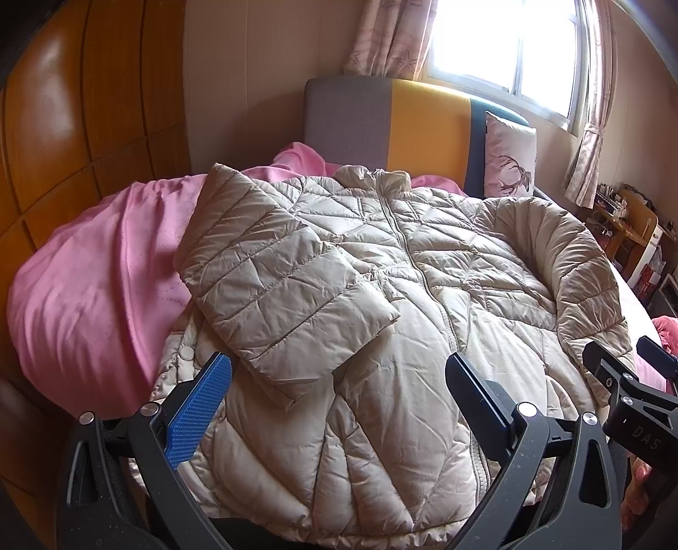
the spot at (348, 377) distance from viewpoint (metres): 0.191
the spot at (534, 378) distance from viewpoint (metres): 0.195
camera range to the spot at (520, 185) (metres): 0.943
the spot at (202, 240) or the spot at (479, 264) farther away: spot at (479, 264)
